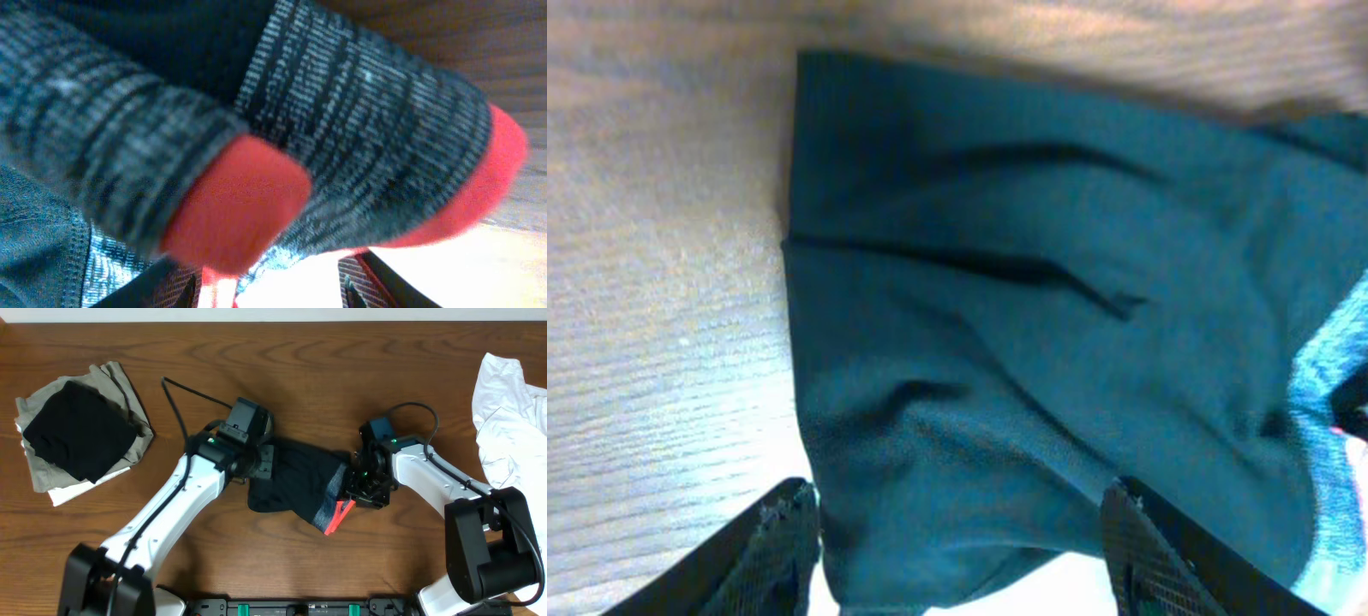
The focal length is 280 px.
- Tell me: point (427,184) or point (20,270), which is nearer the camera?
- Point (427,184)
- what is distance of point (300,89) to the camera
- Roughly 0.062 m
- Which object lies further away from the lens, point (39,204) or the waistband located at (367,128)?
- Point (39,204)
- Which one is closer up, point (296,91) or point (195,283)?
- Point (296,91)
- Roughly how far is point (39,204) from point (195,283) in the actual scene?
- Roughly 0.073 m
